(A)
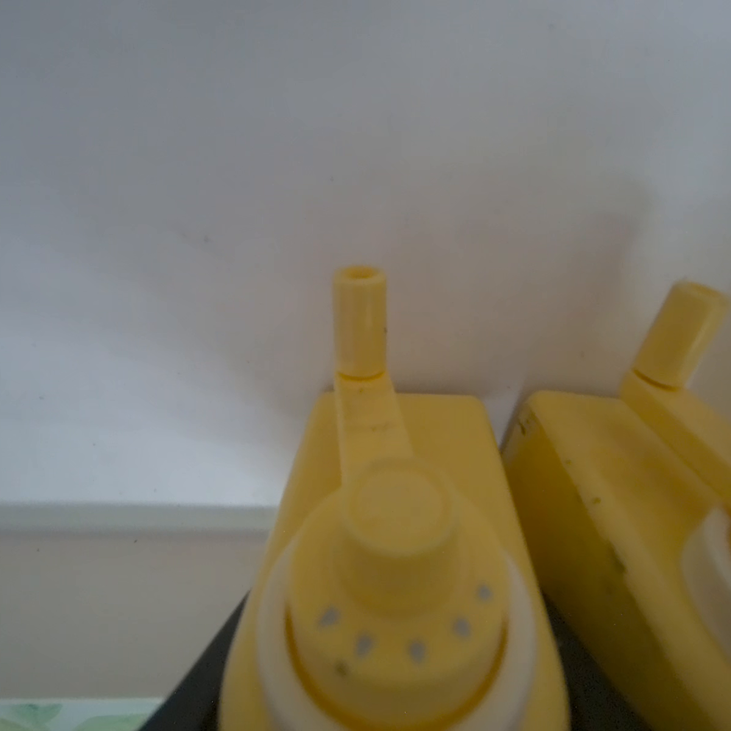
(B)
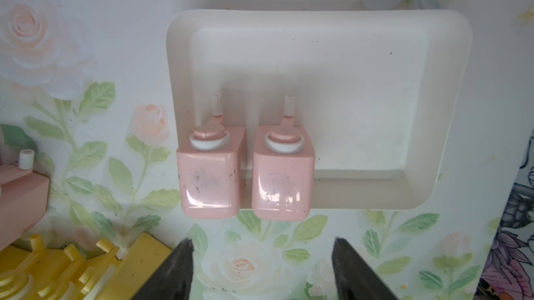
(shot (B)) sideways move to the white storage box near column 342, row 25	right by 80 mm
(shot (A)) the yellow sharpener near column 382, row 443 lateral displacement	left by 3 mm
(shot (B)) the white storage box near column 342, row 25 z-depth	219 mm
